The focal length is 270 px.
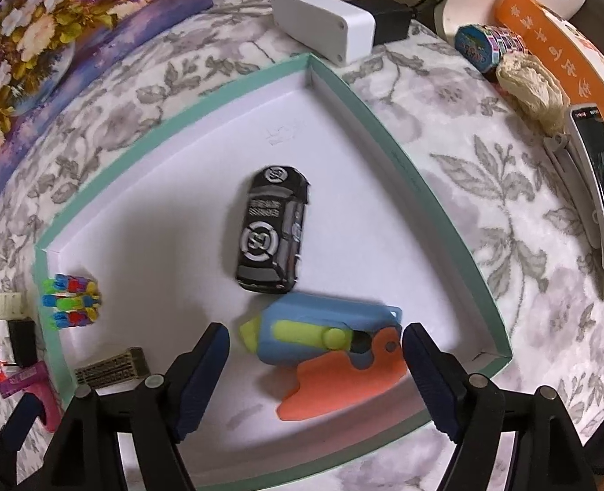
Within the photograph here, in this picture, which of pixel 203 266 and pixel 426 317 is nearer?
pixel 426 317

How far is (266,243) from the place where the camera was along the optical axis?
0.127 m

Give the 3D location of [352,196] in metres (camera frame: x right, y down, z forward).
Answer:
(0.030, -0.030, 0.157)

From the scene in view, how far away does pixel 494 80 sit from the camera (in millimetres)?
174

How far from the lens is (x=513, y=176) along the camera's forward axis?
149mm

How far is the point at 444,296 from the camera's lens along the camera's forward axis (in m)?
0.136

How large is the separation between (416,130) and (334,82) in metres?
0.066

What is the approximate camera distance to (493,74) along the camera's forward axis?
17.1 cm

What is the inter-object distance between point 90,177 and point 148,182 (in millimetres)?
95

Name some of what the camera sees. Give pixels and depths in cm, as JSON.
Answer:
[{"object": "white box", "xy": [322, 25], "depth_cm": 16.4}]

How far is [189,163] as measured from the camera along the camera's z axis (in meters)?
0.179

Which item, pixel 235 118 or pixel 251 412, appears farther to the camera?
pixel 235 118

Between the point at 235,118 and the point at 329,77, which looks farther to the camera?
the point at 235,118

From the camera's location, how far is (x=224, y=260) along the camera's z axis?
158mm

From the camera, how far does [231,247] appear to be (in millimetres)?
159

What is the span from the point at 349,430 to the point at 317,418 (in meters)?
0.020

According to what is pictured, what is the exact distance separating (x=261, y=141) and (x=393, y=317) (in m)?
0.140

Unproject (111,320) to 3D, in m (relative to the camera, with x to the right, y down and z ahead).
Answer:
(-0.143, 0.054, 0.160)
